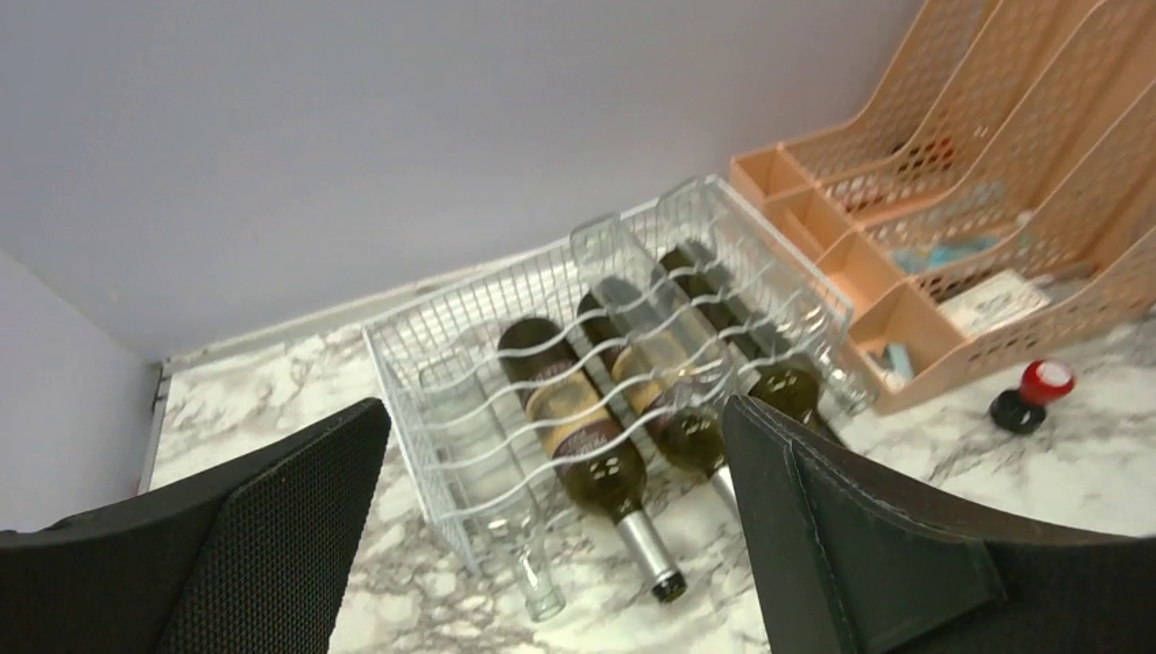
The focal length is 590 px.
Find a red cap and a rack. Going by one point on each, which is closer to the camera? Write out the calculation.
Red cap: pixel (1048, 375), depth: about 49.7 cm
Rack: pixel (1017, 176), depth: about 64.8 cm
Comparison: 49.7 < 64.8
Closer: red cap
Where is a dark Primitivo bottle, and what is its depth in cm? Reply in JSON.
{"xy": [788, 387], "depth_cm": 53.3}
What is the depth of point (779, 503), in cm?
11.2
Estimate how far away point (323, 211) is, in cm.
64.3
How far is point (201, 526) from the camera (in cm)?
7.5
